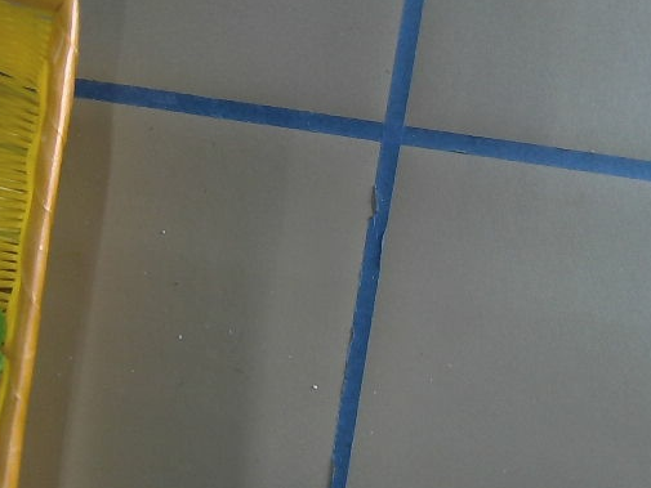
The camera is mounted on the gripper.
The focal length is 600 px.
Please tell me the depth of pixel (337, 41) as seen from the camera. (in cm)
About 31.0 cm from the camera.
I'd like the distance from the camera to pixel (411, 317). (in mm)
322 mm, roughly.
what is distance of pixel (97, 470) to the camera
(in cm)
I'd estimate 32.7 cm.
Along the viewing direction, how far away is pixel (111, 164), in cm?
Close to 31.4 cm.
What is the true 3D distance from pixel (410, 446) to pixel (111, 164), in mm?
The distance is about 222 mm.
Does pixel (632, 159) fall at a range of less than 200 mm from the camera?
No
